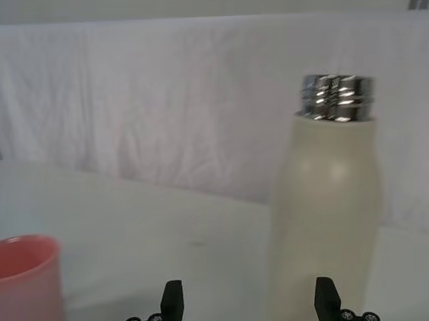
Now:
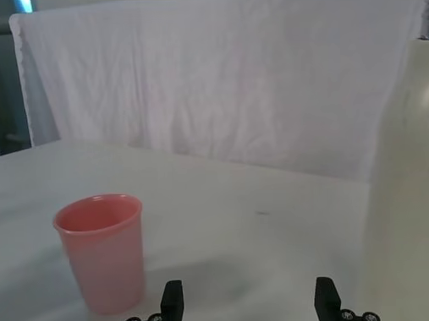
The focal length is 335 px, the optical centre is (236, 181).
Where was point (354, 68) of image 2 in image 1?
[290, 103]
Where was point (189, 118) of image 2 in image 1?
[136, 143]
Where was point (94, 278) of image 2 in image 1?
out of view
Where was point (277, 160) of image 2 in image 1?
[222, 187]
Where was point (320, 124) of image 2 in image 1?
[261, 154]
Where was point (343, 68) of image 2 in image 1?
[280, 102]
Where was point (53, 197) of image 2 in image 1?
out of view
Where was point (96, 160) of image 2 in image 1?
[37, 183]
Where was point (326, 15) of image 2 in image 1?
[264, 53]
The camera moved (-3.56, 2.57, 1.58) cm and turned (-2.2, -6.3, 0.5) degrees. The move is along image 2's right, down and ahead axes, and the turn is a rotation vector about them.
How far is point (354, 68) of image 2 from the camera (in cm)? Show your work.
In image 1: (290, 103)
Lens distortion: small
Without the rotation = (290, 103) rotated by (2.2, 6.3, -0.5) degrees = (329, 87)
Shift in x = 329 − 354 = -25 px
Pixels from centre = 329 − 236 = 93 px
Depth = (focal length × move right − pixels from centre × move ahead) ÷ shift = (335 × (-3.56) − 93 × 1.58) ÷ (-25) = (-1192.6 − 146.94) ÷ (-25) = -1339.54 ÷ (-25) = 53.6 cm
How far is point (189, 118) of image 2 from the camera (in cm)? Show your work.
In image 1: (136, 143)
Lens distortion: small
Without the rotation = (136, 143) rotated by (2.2, 6.3, -0.5) degrees = (174, 132)
Shift in x = 174 − 189 = -15 px
Pixels from centre = 174 − 236 = -62 px
Depth = (focal length × move right − pixels from centre × move ahead) ÷ shift = (335 × (-3.56) − (-62) × 1.58) ÷ (-15) = (-1192.6 − (-97.96)) ÷ (-15) = -1094.64 ÷ (-15) = 73.0 cm
